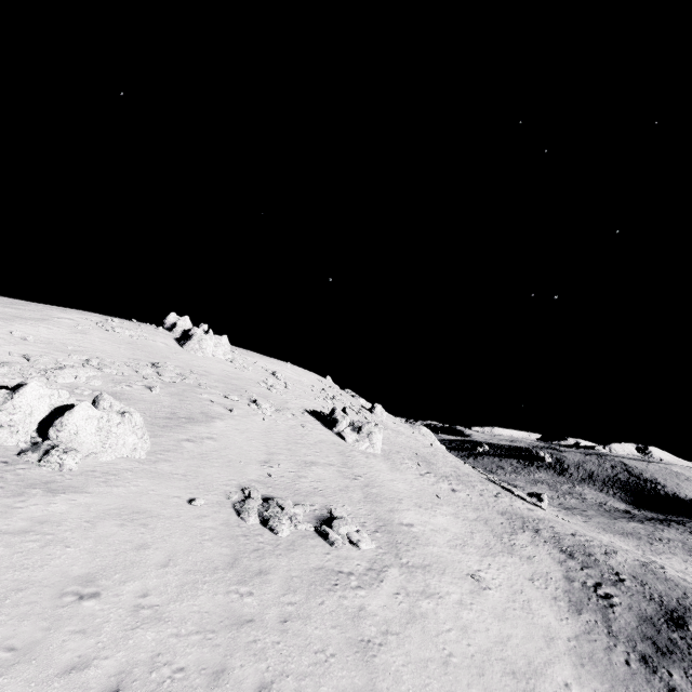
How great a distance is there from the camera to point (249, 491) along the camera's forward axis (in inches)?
690

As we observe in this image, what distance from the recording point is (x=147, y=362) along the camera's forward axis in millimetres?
31391

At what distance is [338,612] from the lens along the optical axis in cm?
1193

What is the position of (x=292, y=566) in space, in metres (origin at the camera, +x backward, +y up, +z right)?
(-13.47, -8.57, -2.08)

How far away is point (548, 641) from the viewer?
577 inches

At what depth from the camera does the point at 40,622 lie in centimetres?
819

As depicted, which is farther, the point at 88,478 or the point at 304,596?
the point at 88,478

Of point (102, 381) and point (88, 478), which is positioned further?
point (102, 381)

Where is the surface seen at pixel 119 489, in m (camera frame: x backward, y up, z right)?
(-14.13, -5.85, -9.25)

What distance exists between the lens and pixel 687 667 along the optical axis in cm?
1463

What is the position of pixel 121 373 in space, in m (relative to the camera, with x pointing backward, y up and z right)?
(-26.59, -2.12, -17.24)

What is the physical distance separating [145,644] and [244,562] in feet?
14.4

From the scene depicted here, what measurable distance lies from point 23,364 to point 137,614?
2027 centimetres

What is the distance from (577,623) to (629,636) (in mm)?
2258

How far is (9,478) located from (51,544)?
4.09m

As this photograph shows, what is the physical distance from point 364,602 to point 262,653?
4.79 m

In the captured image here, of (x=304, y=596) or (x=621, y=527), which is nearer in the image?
(x=304, y=596)

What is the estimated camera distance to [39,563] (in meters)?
9.65

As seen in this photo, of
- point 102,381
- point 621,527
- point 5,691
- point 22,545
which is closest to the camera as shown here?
point 5,691

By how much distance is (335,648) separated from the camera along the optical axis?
34.1 ft

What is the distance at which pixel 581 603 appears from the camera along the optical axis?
723 inches

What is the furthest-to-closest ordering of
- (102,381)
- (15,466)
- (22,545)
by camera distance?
(102,381) > (15,466) > (22,545)

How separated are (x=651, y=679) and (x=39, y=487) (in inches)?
969
